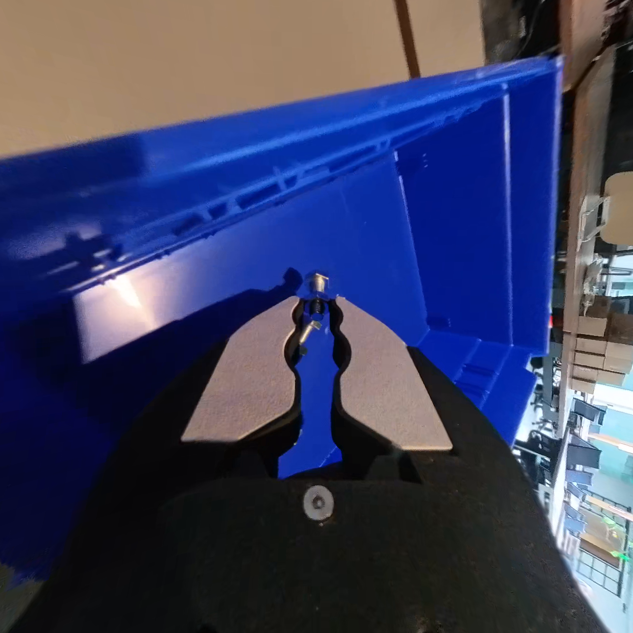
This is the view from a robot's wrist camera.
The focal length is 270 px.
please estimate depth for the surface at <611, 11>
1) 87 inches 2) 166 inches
1) 87 inches
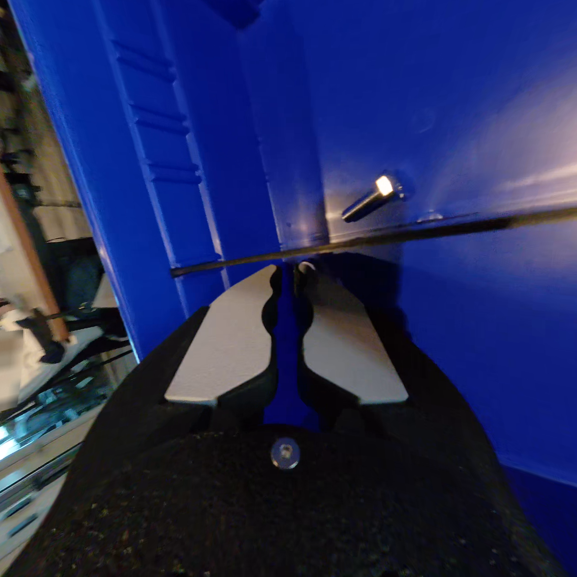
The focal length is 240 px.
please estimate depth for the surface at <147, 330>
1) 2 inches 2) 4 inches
2) 4 inches
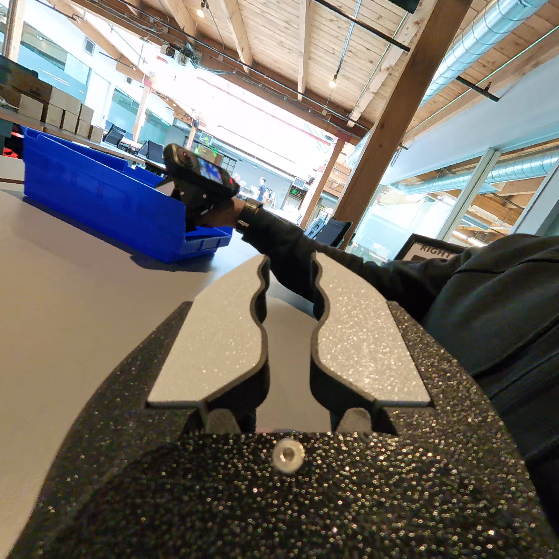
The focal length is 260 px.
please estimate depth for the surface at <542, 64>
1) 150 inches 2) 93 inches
2) 93 inches
